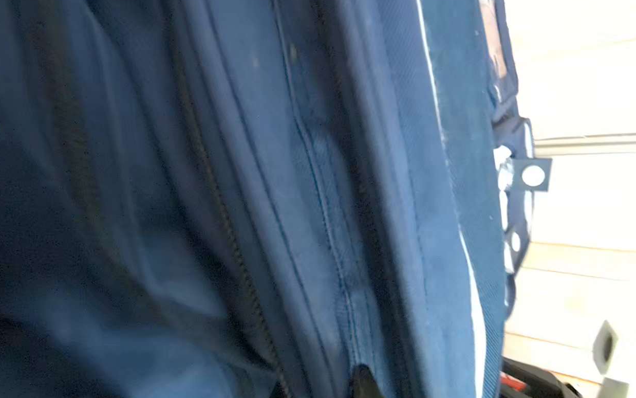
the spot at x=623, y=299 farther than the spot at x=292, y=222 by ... 589 millimetres
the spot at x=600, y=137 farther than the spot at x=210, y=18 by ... 668 millimetres
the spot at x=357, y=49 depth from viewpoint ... 71 millimetres
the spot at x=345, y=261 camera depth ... 84 millimetres
